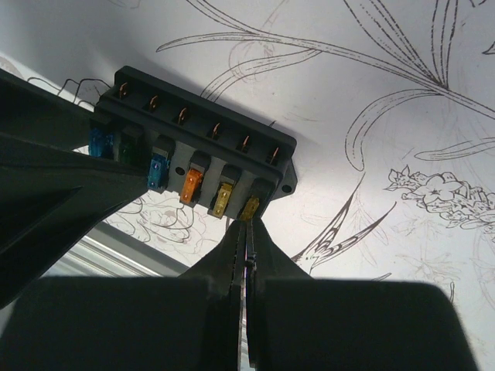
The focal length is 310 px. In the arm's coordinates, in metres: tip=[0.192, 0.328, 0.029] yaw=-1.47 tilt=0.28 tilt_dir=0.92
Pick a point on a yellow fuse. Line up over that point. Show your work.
Yellow fuse: pixel (226, 189)
Where the gripper would land: (242, 210)
Gap right in the image ≈ -0.005 m
Gap up in the image ≈ 0.019 m
Image right, in the arm's axes = (cos(yaw), sin(yaw)) = (cos(-1.47), sin(-1.47)) = (0.101, -0.995)
Image up, in the arm's axes = (-sin(yaw), cos(yaw)) = (0.995, 0.101)
Move = gap right · image right + gap up · image up = -0.005 · (0.101, -0.995) + 0.019 · (0.995, 0.101) = (0.018, 0.007) m
Target = tip + move = (0.192, 0.328) + (0.018, 0.007) = (0.210, 0.335) m
Distance to move = √(0.018² + 0.007²) = 0.019 m
Already lined up (within 0.02 m)? 0.019 < 0.02, so yes
